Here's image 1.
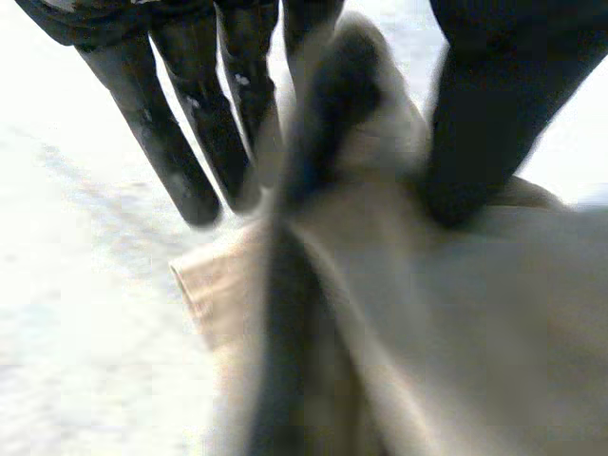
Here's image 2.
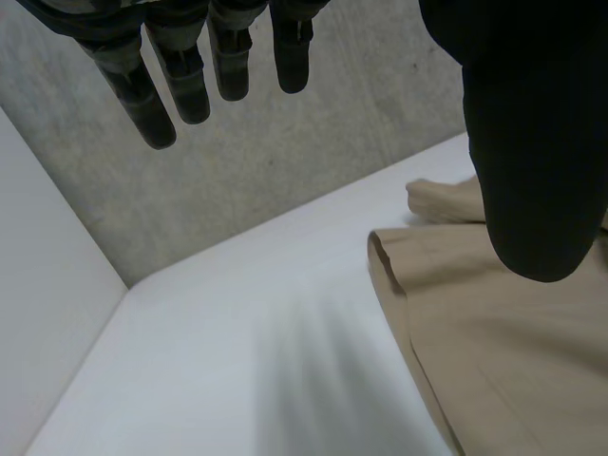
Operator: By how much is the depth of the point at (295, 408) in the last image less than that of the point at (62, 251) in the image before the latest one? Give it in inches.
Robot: 12.0 in
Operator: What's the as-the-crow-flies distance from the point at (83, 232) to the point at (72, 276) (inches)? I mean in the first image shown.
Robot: Approximately 2.9 in
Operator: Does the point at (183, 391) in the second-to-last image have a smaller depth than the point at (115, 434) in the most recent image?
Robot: No
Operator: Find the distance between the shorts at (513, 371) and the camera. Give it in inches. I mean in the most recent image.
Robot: Approximately 9.2 in
